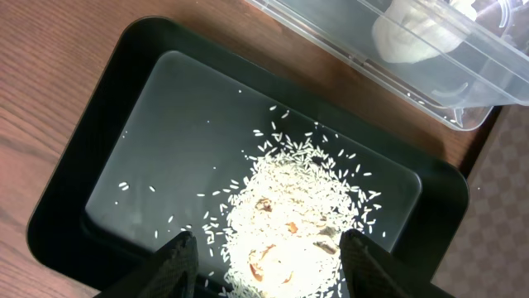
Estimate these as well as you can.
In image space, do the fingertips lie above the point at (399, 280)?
Yes.
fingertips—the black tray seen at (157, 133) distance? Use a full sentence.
The separation between the fingertips and the black tray seen at (157, 133) measures 16 cm.
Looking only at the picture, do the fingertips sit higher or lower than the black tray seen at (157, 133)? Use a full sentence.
The fingertips are lower in the picture.
